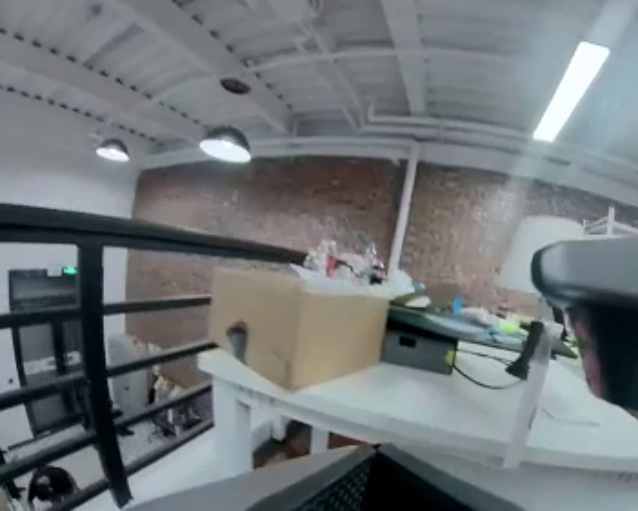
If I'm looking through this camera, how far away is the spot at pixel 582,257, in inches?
I'd say 3.4 inches.
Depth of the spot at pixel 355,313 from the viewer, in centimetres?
I'd say 42.1 centimetres.
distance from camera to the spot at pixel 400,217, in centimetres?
I'd say 316.0 centimetres.
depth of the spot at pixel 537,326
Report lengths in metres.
Approximately 0.493 metres.
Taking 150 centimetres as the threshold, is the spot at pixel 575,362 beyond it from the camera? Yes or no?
no
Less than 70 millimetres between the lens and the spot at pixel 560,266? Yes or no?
no
